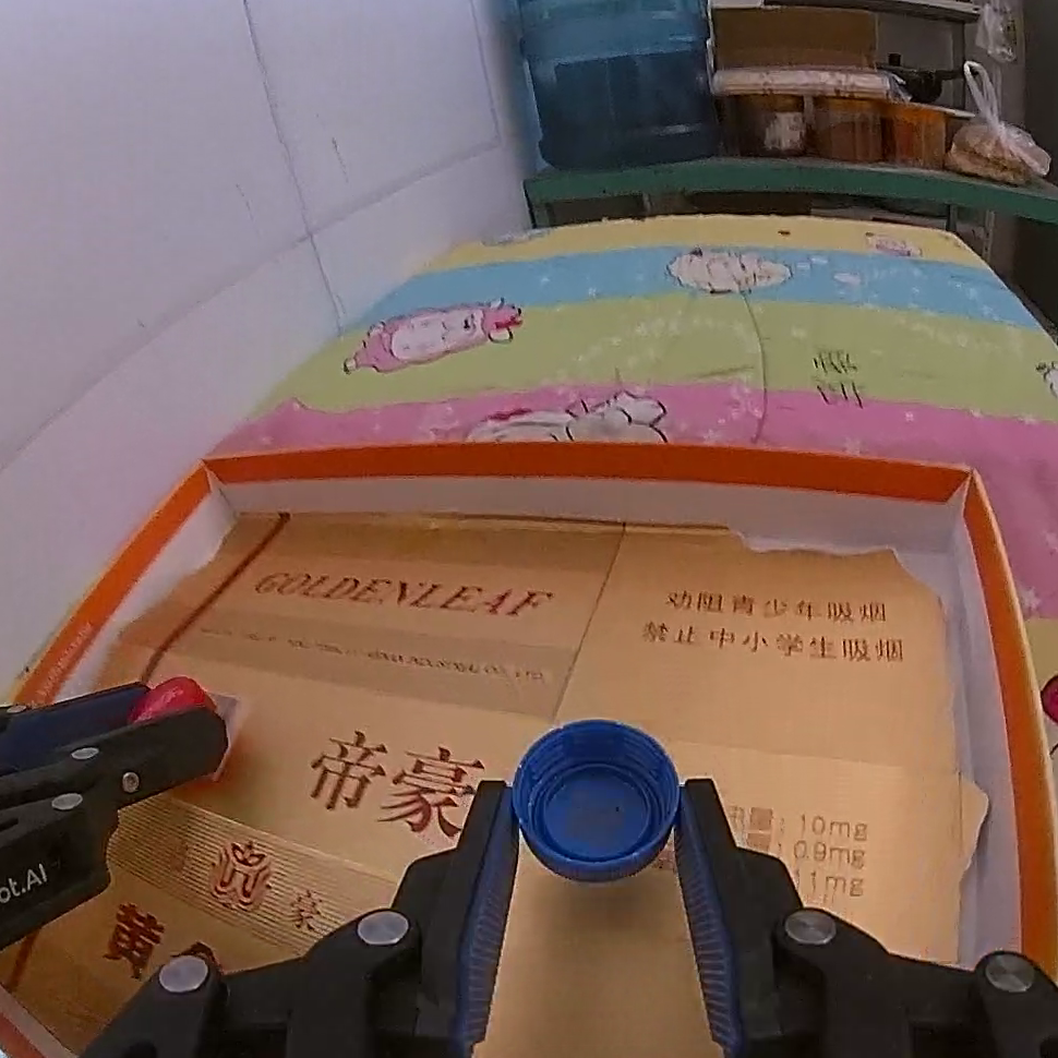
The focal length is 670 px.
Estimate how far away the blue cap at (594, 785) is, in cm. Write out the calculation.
Actual span ≈ 3.0 cm
Edge pixels: (594, 720), (594, 880)
Apparent span = 880 − 720 = 160 px
Depth = focal length × actual span / apparent span = 670 × 3.0 / 160 = 12.6 cm
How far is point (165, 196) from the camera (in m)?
0.271
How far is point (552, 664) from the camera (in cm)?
18.5
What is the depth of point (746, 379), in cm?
29.6
